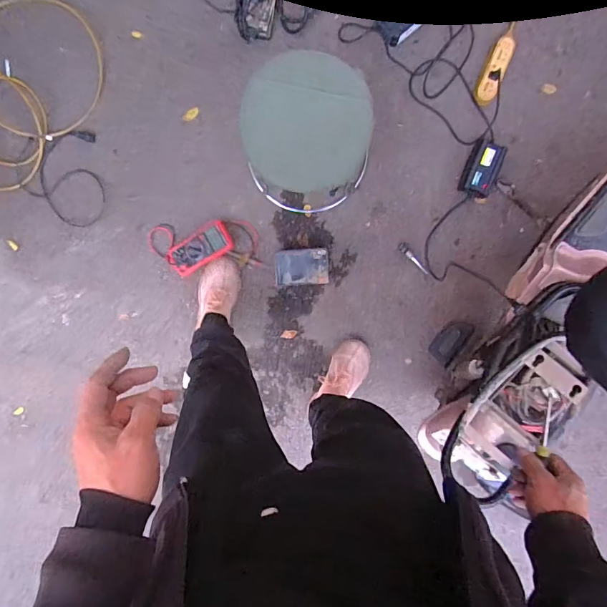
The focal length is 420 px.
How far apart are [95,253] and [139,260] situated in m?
0.133

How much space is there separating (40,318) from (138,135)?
637mm

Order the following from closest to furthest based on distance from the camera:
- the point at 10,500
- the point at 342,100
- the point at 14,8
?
1. the point at 342,100
2. the point at 14,8
3. the point at 10,500

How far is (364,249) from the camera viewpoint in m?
1.238

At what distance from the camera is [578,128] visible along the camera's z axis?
113.8 centimetres

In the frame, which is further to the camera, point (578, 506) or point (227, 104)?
point (227, 104)

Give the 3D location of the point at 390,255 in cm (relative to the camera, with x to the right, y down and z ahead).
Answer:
(25.7, -14.0, 123.5)

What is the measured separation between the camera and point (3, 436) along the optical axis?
1372mm

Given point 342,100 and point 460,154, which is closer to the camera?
point 342,100

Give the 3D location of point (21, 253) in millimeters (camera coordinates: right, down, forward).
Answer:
(-847, -151, 1256)

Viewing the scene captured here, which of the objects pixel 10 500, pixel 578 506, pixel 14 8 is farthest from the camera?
pixel 10 500

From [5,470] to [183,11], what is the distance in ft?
5.011

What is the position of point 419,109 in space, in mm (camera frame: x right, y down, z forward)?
(321, -534, 1155)

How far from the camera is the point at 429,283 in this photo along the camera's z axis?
1245 millimetres

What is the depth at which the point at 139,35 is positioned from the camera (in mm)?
1156

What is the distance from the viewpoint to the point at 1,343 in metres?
1.311

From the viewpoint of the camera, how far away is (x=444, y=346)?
1105 millimetres

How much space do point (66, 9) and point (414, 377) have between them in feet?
4.607

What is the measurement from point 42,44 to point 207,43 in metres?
0.442

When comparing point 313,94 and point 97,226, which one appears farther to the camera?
point 97,226

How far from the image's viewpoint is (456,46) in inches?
43.61

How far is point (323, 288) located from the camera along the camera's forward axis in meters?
1.259

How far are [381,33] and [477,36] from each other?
24.9cm
